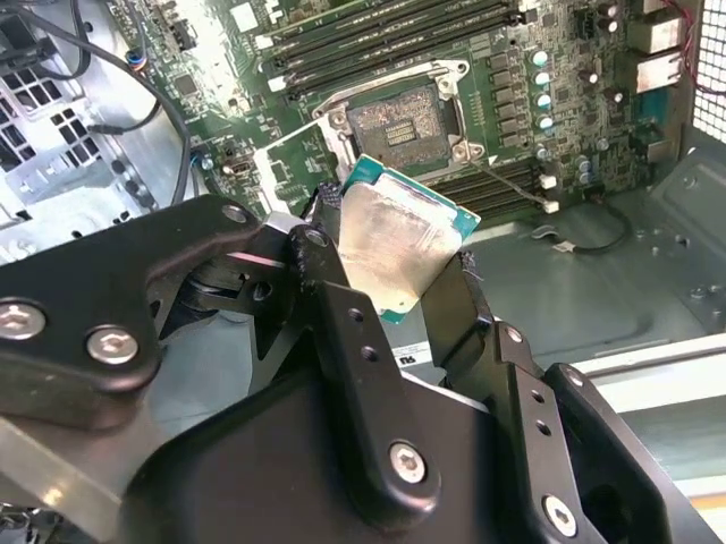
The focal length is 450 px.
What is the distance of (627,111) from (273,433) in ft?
1.041

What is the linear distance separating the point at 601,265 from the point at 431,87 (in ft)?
0.503

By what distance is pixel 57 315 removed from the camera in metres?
0.060

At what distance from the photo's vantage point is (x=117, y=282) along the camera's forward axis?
0.070 m

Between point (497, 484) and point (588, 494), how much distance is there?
3.3 centimetres

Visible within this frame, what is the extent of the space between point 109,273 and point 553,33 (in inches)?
11.16

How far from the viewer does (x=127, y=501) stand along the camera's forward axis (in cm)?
5.3

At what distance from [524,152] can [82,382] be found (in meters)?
0.305

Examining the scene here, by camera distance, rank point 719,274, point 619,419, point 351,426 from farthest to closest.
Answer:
point 719,274 → point 619,419 → point 351,426

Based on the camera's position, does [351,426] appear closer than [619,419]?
Yes

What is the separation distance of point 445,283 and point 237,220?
0.243 ft

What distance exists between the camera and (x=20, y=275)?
6.3cm

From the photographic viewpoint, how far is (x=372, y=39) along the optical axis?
26.5 cm

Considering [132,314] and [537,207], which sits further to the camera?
[537,207]

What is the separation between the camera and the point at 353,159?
1.000 feet

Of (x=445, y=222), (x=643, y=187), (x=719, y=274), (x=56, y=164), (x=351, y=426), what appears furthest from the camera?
(x=643, y=187)

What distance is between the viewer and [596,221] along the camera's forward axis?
1.012 ft

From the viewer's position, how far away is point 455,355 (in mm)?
128

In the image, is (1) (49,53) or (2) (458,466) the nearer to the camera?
(2) (458,466)

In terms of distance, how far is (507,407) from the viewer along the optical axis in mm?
89

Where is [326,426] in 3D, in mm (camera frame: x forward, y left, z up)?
(69, 5, -24)

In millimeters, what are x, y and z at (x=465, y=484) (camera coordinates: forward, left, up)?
(72, -17, -35)

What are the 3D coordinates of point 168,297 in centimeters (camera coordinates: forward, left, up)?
(8.6, 3.7, -0.5)
